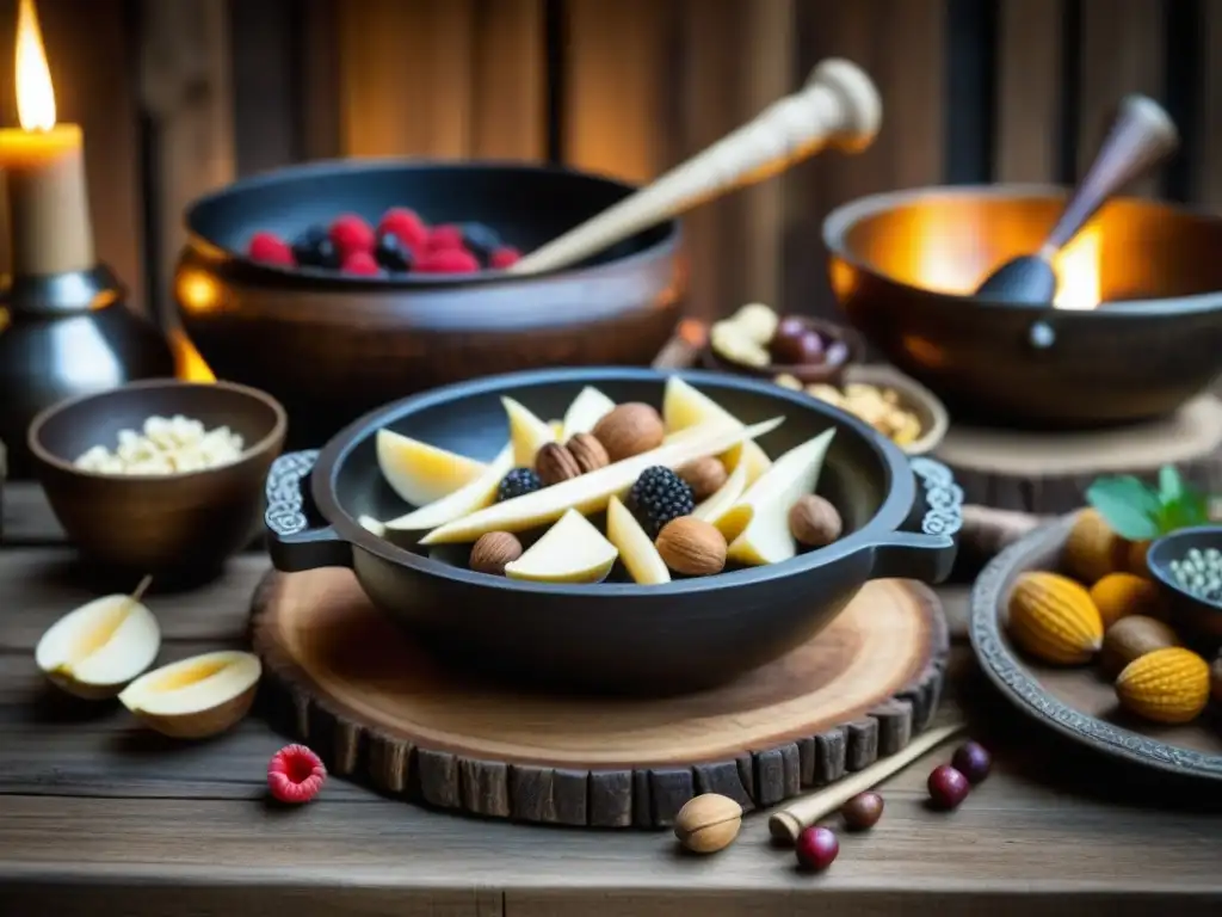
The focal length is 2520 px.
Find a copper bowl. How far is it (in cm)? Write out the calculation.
Location: (413, 314)
Opposite edges: (174, 296), (684, 274)
Span in pixels = √((684 − 174)² + (296 − 274)²) = 510 px
True span ≈ 27.4 cm
Depth = focal length × true span ÷ span in pixels = 2520 × 27.4 ÷ 510 = 135.4 cm
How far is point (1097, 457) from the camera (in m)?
1.39
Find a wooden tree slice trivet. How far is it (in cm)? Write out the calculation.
Location: (590, 740)
Opposite edges: (266, 706), (931, 715)
Span in pixels = √((931 − 266)² + (715 − 706)²) = 665 px
True span ≈ 29.4 cm
Depth = focal length × true span ÷ span in pixels = 2520 × 29.4 ÷ 665 = 111.4 cm
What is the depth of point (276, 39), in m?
1.72
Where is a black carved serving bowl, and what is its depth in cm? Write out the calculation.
Location: (615, 613)
Opposite edges: (272, 535), (952, 549)
Span in pixels = √((952 − 272)² + (549 − 535)²) = 680 px
True span ≈ 29.6 cm
Depth = focal length × true span ÷ span in pixels = 2520 × 29.6 ÷ 680 = 109.7 cm
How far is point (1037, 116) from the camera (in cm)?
174.4
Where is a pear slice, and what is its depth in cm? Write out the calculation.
Location: (592, 486)
Opposite edges: (425, 545), (782, 417)
Span in pixels = √((782 − 425)² + (545 − 417)²) = 379 px
True span ≈ 17.5 cm
Depth = focal length × true span ÷ span in pixels = 2520 × 17.5 ÷ 379 = 116.4 cm
